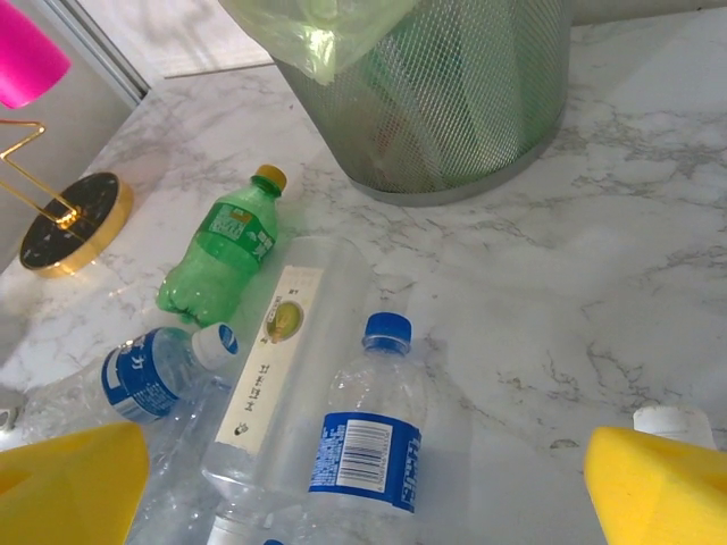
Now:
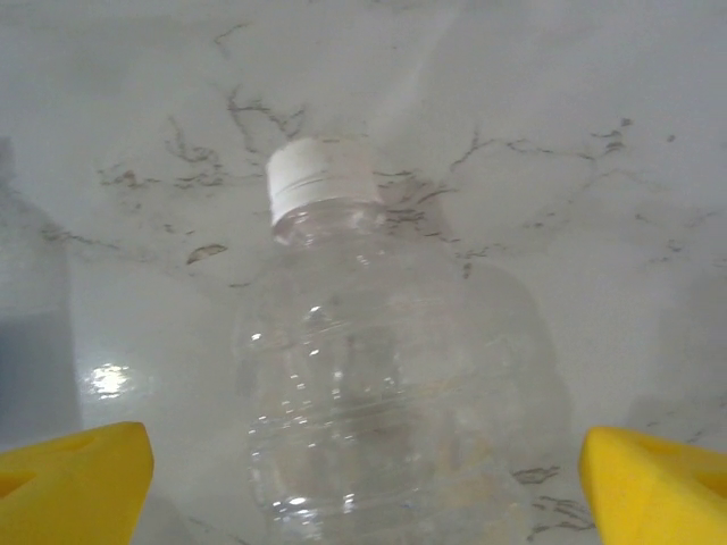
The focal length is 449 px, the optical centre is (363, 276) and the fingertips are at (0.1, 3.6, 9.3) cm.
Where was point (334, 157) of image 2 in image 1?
[692, 424]
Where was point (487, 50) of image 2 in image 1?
out of view
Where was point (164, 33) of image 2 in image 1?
[547, 297]
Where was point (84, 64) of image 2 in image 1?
[495, 306]
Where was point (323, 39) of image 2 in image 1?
[660, 321]
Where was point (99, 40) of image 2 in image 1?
[506, 294]
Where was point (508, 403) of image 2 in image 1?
out of view
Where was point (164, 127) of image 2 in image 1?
[542, 356]
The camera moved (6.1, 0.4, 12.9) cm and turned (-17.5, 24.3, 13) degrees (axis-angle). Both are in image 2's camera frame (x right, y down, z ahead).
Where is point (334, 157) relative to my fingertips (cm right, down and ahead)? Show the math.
In image 1: (692, 424)
Lens distortion: small
With the camera's turn undone = (692, 424) rotated by (17.5, -24.3, -13) degrees = (458, 226)
Disparity in x = 458 - 334 = 124 px
Pixels from centre = 458 - 363 = 95 px
Depth = (focal length × move right - pixels from centre × move ahead) / disparity = (449 × 6.1 - 95 × 12.9) / 124 = (2738.9 - 1225.5) / 124 = 1513.4 / 124 = 12.2 cm
Right of the camera = (x - centre x) × depth / focal length = (334 - 363) × 12.2 / 449 = -0.8 cm
Down from the camera = (y - centre y) × depth / focal length = (157 - 276) × 12.2 / 449 = -3.2 cm
Offset = (right, down, depth) - fingertips = (-0.8, -3.2, 12.2) - (0.1, 3.6, 9.3) = (-0.9, -6.8, 2.9) cm
Between the fingers? no
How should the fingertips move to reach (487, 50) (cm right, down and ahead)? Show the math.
In image 1: out of view, so can't triangulate
Estimated depth ≈ 16.8 cm
Right of the camera = (x - centre x) × depth / focal length = (487 - 363) × 16.8 / 449 = 4.6 cm
Down from the camera = (y - centre y) × depth / focal length = (50 - 276) × 16.8 / 449 = -8.5 cm
Offset = (right, down, depth) - fingertips = (4.6, -8.5, 16.8) - (0.1, 3.6, 9.3) = (4.5, -12.1, 7.5) cm
Between the fingers? no
